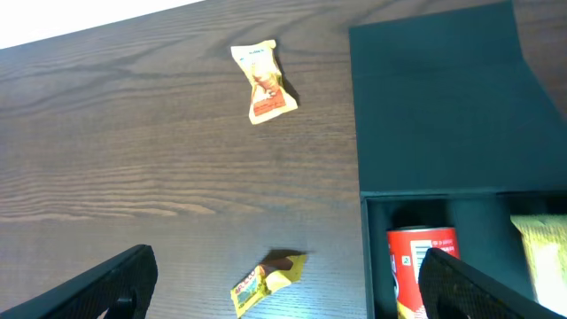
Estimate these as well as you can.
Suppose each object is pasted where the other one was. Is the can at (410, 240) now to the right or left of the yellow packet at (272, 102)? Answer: left
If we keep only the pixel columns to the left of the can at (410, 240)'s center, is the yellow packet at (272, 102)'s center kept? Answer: yes
